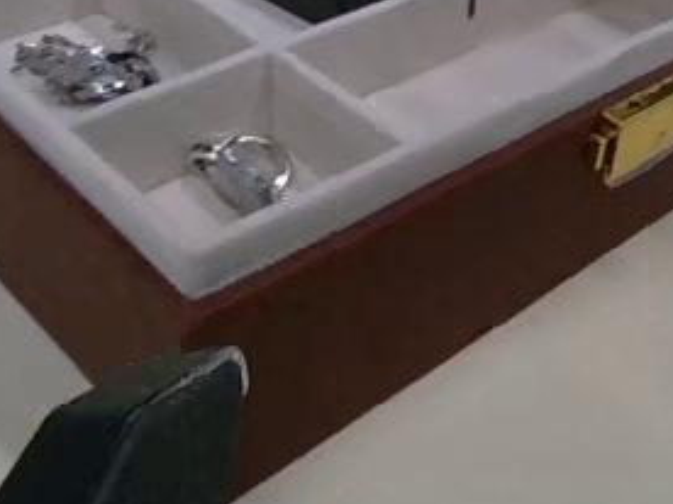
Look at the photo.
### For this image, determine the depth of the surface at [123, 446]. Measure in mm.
roughly 74 mm

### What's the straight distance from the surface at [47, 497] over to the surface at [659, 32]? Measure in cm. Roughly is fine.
roughly 17 cm

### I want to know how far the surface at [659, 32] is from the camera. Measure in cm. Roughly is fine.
roughly 20 cm

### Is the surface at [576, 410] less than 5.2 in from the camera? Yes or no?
no

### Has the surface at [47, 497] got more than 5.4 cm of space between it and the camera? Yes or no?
yes

